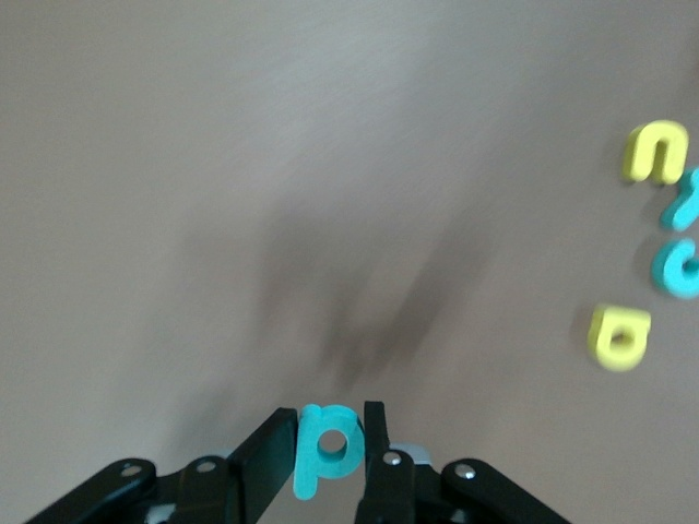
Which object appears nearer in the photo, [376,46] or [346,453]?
[346,453]

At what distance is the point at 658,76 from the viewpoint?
182 mm

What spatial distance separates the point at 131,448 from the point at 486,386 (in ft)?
0.528

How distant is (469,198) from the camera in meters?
0.182

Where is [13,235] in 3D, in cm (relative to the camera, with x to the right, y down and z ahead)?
(-13.6, -1.3, 16.8)

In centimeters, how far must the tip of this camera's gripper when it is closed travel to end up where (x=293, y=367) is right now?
3.2

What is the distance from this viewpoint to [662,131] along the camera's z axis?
0.179 metres

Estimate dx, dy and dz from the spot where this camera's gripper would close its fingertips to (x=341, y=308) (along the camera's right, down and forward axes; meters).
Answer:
(0.005, -0.044, 0.020)

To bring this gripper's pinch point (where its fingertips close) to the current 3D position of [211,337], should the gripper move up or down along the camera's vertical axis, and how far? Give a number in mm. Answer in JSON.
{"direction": "up", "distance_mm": 32}

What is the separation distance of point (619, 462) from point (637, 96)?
172 mm

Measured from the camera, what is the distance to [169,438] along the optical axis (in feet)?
0.607

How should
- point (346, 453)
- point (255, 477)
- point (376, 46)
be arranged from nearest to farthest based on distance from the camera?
point (255, 477), point (346, 453), point (376, 46)

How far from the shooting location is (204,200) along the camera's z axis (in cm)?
17.3

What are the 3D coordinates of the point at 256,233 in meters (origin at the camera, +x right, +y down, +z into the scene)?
(-0.040, -0.014, 0.177)

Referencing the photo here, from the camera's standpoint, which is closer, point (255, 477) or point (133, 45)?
point (255, 477)

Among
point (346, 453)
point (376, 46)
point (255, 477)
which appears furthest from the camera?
point (376, 46)

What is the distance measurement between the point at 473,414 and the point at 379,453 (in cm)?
9.0

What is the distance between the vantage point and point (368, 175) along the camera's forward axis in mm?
177

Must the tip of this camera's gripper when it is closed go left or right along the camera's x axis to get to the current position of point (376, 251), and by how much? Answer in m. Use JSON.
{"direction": "right", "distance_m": 0.020}

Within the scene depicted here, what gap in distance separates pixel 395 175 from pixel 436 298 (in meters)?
0.057

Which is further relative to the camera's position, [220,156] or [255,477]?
[220,156]

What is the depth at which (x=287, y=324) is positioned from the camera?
0.600ft

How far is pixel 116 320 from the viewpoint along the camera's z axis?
0.176 metres

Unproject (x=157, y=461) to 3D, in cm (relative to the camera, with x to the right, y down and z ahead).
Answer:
(-8.6, 8.6, 18.6)

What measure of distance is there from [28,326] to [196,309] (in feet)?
0.224

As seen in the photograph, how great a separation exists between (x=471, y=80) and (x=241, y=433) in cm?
18.2

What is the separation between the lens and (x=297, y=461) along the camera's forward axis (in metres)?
0.146
